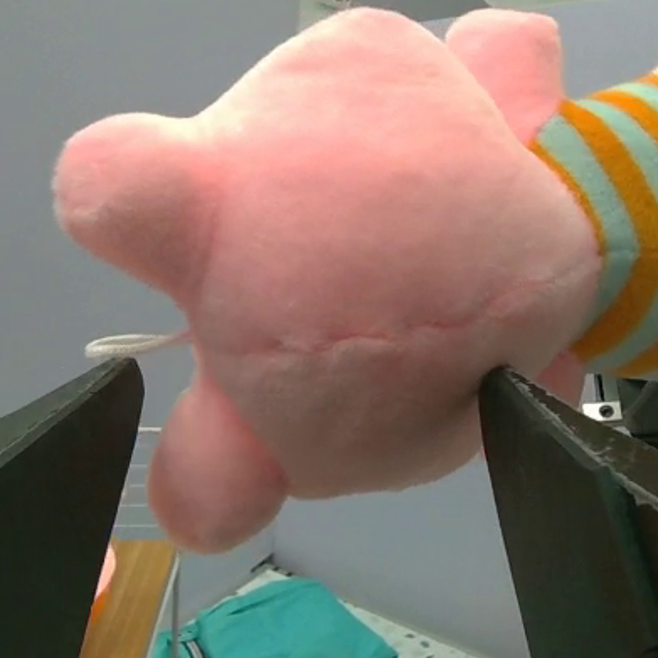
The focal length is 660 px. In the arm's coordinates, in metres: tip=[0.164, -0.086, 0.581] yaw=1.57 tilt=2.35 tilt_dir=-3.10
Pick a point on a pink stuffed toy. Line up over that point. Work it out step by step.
Pink stuffed toy: at (394, 217)
Going straight down, the gripper lands at: (307, 372)
Error right in the picture ≈ 0.016 m
Error up in the picture ≈ -0.020 m (measured in the arm's xy plane; from this camera angle, the point appears above the landing spot)
Picture right, in the arm's axes = (cos(yaw), sin(yaw)) = (cos(1.57), sin(1.57)) = (0.001, 1.000)
Picture up, in the arm's axes = (-sin(yaw), cos(yaw)) = (-1.000, 0.001)
Move = error right · picture right + error up · picture up = 0.016 · (0.001, 1.000) + (-0.020) · (-1.000, 0.001) = (0.020, 0.016) m
New position = tip + move = (0.164, -0.086) + (0.020, 0.016) = (0.184, -0.070) m
Distance to move = √(0.020² + 0.016²) = 0.026 m
Already lined up (within 0.02 m)? 0.026 ≥ 0.02, so no
